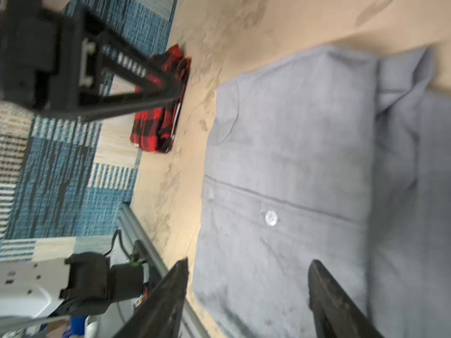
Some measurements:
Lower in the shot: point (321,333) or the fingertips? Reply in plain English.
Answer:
In the shot, point (321,333) appears lower than the fingertips.
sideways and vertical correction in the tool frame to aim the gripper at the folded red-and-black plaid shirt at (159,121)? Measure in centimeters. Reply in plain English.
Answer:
The sideways and vertical offset from the gripper's axis to the folded red-and-black plaid shirt at (159,121) is 18.2 centimeters to the left and 5.6 centimeters down.
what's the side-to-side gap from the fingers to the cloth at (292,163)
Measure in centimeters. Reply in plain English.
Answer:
For the fingers to line up with the cloth at (292,163), the hand should shift 3.8 centimeters to the right.
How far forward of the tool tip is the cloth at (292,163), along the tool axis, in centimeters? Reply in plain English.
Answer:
The gripper's remaining advance to be level with the cloth at (292,163) is 8.7 centimeters.
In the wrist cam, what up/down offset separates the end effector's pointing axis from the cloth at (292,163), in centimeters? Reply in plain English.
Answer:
Measured in the wrist cam image, the cloth at (292,163)'s vertical distance from the end effector's aim line is 0.4 centimeters up.
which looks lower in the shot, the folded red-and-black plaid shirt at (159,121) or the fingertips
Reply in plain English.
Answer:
In the shot, the fingertips appear lower than the folded red-and-black plaid shirt at (159,121).
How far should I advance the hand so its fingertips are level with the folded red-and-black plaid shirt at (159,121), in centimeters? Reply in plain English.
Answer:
For the fingertips to be even with the folded red-and-black plaid shirt at (159,121), the arm must advance 36.9 centimeters.
